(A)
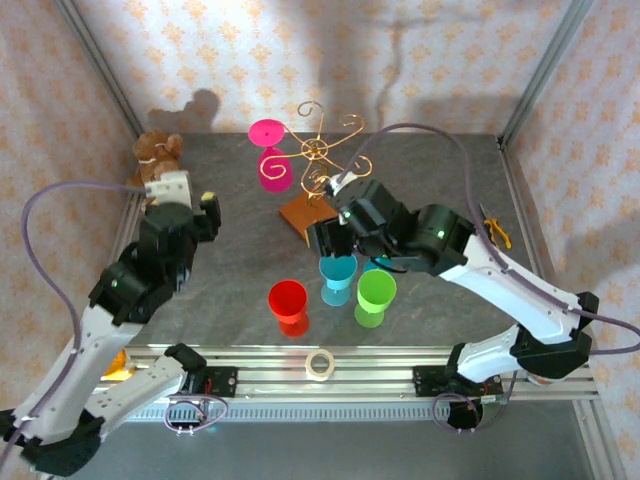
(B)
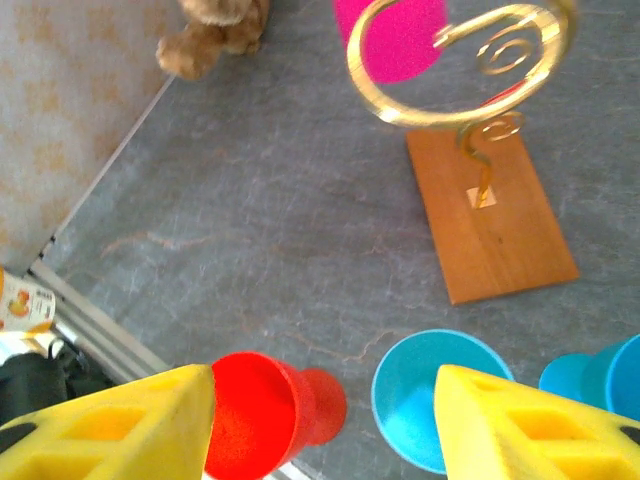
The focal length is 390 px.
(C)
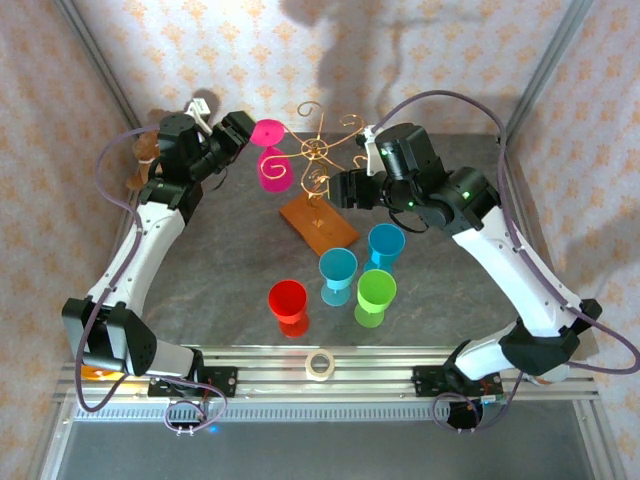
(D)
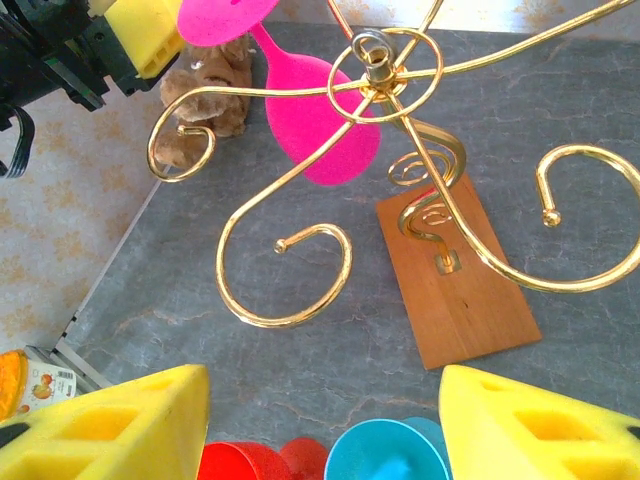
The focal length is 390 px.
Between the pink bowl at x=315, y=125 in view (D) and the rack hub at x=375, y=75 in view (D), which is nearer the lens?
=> the rack hub
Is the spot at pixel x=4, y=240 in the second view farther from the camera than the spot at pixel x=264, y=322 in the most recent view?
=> yep
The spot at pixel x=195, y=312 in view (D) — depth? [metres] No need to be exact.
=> roughly 0.57m
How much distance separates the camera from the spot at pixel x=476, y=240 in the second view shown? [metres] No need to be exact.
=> roughly 0.41m
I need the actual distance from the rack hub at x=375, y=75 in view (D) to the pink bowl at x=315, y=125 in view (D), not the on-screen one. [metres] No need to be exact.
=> roughly 0.11m
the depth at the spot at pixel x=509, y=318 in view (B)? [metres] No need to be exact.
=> roughly 0.39m
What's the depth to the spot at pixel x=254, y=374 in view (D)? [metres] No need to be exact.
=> roughly 0.50m
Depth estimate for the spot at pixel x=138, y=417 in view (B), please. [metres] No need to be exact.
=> roughly 0.07m
